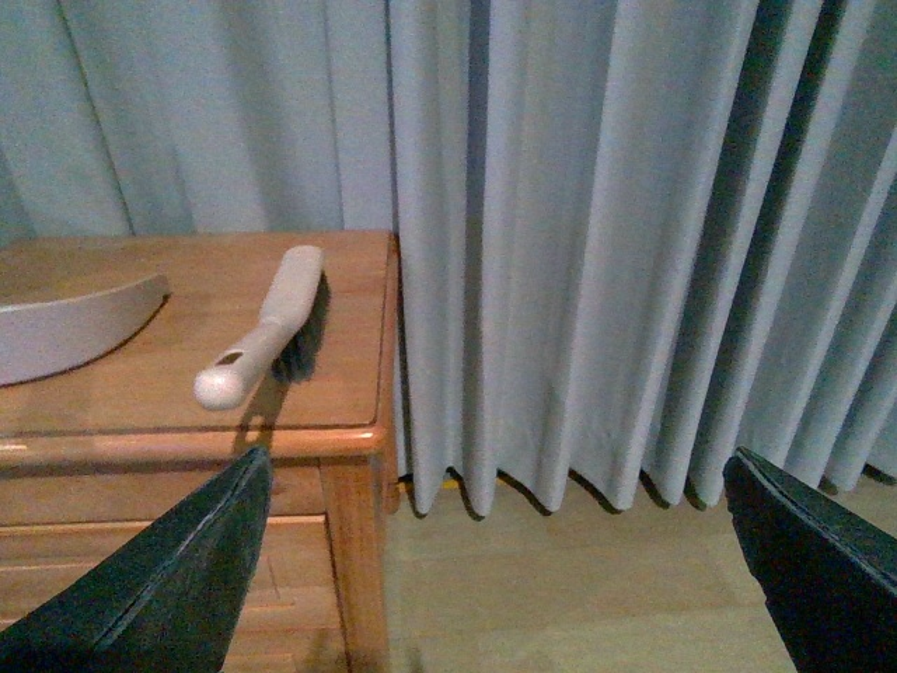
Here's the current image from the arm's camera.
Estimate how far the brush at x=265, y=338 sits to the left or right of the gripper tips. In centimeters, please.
With respect to the gripper tips, the lateral displacement of the brush at x=265, y=338 is 12.6 centimeters left.

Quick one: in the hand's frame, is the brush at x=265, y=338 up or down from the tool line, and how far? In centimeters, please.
The up/down move of the end effector in its own frame that lines it up with the brush at x=265, y=338 is 10.7 centimeters down.

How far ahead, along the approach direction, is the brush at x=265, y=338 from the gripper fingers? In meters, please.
The axial distance from the jaws to the brush at x=265, y=338 is 0.235 meters.

